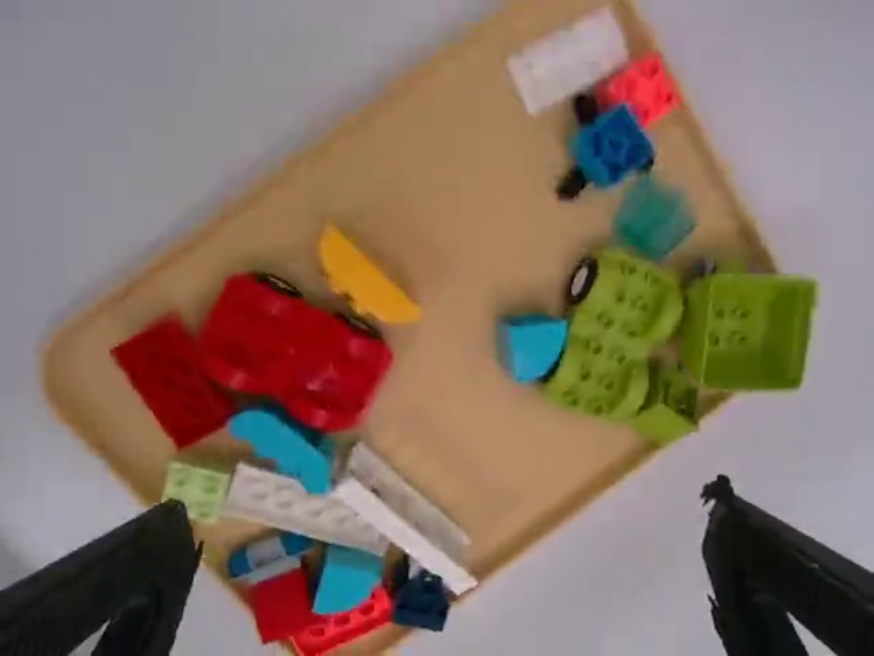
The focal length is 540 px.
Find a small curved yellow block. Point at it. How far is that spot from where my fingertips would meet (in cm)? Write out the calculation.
Where the fingertips would meet: pixel (451, 527), depth ≈ 9.5 cm
Small curved yellow block: pixel (365, 276), depth ≈ 27.0 cm
Ahead = object depth − fingertip depth = 27.0 − 9.5 = 17.5 cm
Right of the fingertips ≈ -4.3 cm
Down from the fingertips ≈ -6.3 cm
Straight-line distance = √(ahead² + right² + down²) = √(17.5² + (-4.3)² + (-6.3)²) = 19.1 cm
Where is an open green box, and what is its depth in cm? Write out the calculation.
Location: (747, 331)
Opposite edges: (681, 327), (810, 336)
Size in pixels = √((810 − 681)² + (336 − 327)²) = 129 px
Physical size ≈ 7.1 cm
Distance from the camera = focal length × physical size / size in pixels = 540 × 7.1 / 129 = 29.7 cm
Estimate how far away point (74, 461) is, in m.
0.300
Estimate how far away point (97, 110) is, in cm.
27.3
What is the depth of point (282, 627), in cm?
30.1
